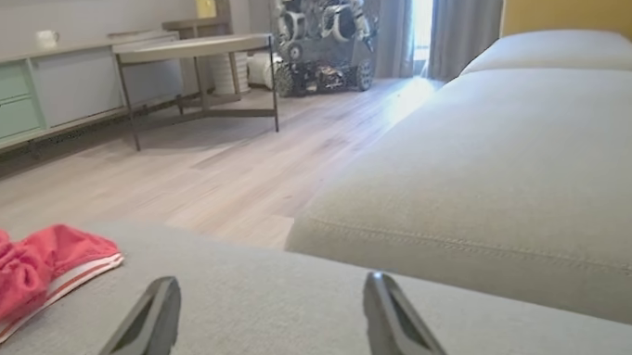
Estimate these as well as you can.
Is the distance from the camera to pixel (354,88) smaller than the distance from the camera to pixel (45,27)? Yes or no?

No.

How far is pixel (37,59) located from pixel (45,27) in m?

Around 0.43 meters, point to point.

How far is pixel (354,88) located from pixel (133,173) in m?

Just about 1.87 meters.

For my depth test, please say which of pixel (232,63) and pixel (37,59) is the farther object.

Pixel (232,63) lies farther out.

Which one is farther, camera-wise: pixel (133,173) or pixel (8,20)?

Pixel (8,20), it's more distant.

